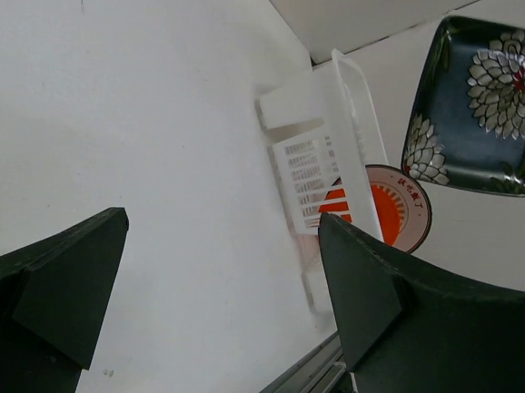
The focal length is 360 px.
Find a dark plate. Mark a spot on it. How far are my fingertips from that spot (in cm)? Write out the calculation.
Where the fingertips would meet: at (219, 218), depth ≈ 14.9 cm
Dark plate: at (465, 138), depth ≈ 42.8 cm
Ahead = object depth - fingertip depth = 42.8 - 14.9 = 27.9 cm
Right of the fingertips ≈ 28.6 cm
Down from the fingertips ≈ -6.5 cm
Distance = √(ahead² + right² + down²) = √(27.9² + 28.6² + (-6.5)²) = 40.5 cm
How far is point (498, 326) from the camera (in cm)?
5.0
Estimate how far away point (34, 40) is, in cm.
25.6
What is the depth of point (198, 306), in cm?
35.2
